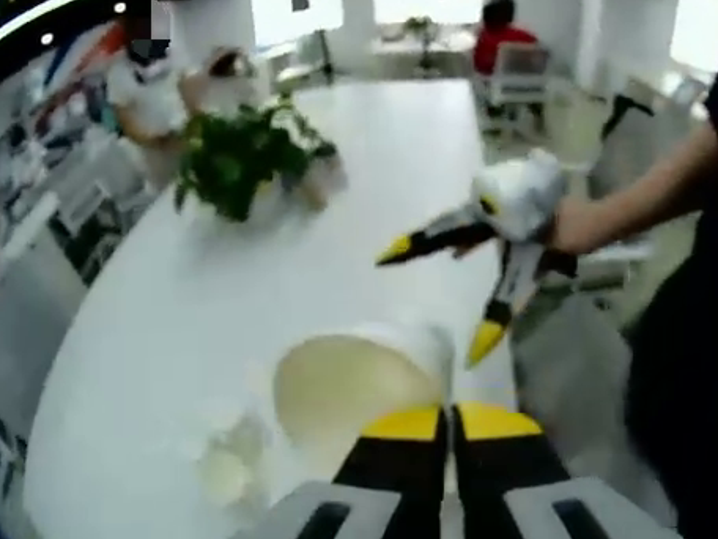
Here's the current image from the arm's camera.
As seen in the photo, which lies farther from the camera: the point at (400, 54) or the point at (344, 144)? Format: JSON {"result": "point at (400, 54)"}
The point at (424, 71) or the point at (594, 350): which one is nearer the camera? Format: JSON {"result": "point at (594, 350)"}
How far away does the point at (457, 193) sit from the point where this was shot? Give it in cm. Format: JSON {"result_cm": 79.9}
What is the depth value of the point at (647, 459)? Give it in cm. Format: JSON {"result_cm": 20.6}
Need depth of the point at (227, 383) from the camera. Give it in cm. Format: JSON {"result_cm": 53.9}
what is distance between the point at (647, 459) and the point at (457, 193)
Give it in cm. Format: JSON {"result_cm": 71.6}
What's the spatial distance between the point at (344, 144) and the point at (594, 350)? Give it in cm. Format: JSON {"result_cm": 101.3}
